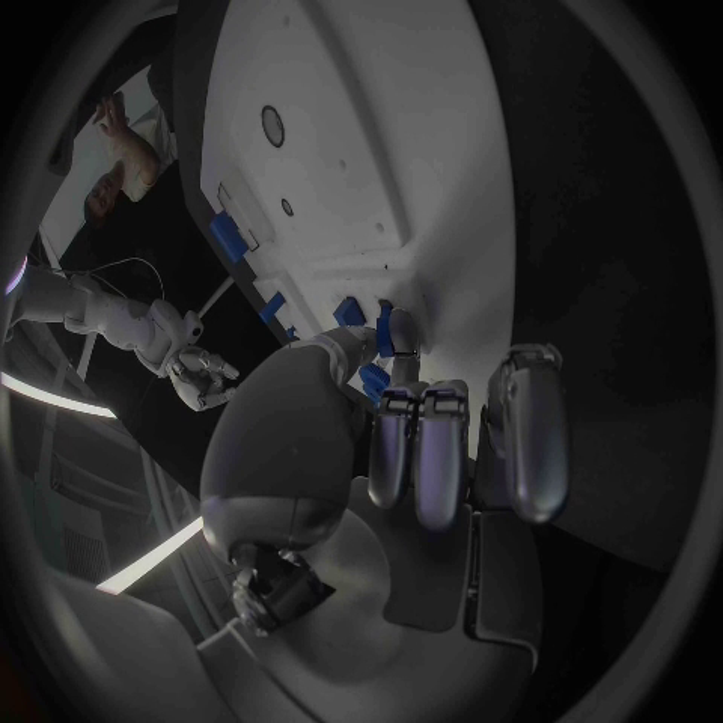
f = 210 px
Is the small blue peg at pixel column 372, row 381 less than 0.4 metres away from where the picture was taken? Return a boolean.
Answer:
true
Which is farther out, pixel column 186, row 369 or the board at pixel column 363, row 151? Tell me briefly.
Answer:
I'd go with pixel column 186, row 369.
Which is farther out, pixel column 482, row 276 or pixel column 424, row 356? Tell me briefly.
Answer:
My answer is pixel column 424, row 356.
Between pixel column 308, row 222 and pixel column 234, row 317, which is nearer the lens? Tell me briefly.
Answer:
Pixel column 308, row 222 is closer to the camera.
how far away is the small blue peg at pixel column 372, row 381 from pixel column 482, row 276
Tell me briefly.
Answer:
Roughly 0.176 metres.
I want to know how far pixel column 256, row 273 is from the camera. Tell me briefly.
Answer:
It's roughly 0.318 metres from the lens.
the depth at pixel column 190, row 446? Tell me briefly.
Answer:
I'd estimate 1.031 metres.
